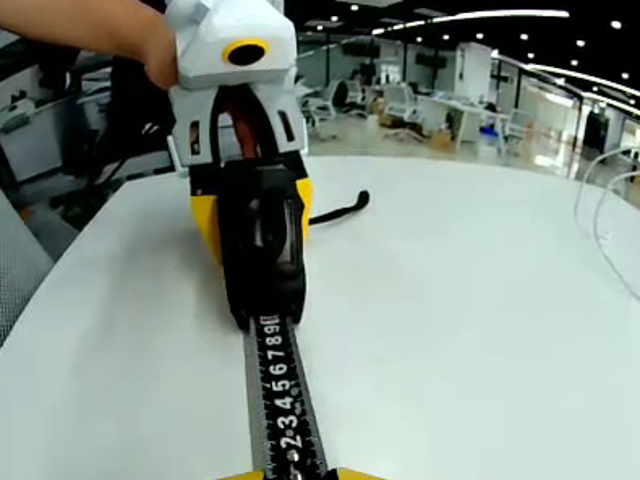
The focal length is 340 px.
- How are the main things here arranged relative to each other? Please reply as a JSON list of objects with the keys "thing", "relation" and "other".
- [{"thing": "numbered black strip", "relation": "above", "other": "white table"}, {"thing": "hand", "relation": "next to", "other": "white, black and yellow device"}, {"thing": "office chairs", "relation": "behind", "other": "white table"}]
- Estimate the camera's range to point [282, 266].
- roughly 0.175m
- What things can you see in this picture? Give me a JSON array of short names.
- ["white table", "black strip with white numbers", "white, black and yellow device", "hand and arm", "white cable", "office chairs", "desks", "ceiling lights"]
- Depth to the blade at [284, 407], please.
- roughly 0.125m
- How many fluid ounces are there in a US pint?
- There are 16 US fluid ounces in a US pint.
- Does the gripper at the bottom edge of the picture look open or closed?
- Closed, or nearly so
